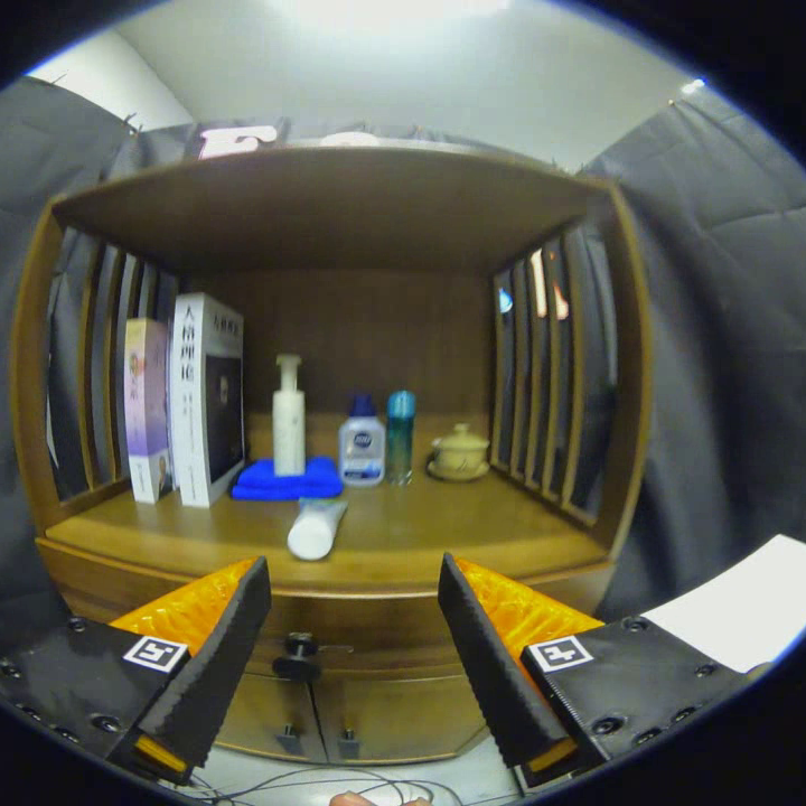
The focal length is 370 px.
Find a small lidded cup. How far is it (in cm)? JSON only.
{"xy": [460, 452], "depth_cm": 49.9}
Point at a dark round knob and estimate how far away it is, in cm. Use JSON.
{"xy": [299, 646], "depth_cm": 22.9}
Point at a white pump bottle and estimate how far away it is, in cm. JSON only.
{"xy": [288, 418], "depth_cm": 48.4}
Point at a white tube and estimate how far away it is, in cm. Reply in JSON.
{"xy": [317, 528], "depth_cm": 28.0}
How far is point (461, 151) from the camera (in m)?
0.221
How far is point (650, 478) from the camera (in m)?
0.754
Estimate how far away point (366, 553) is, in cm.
30.0
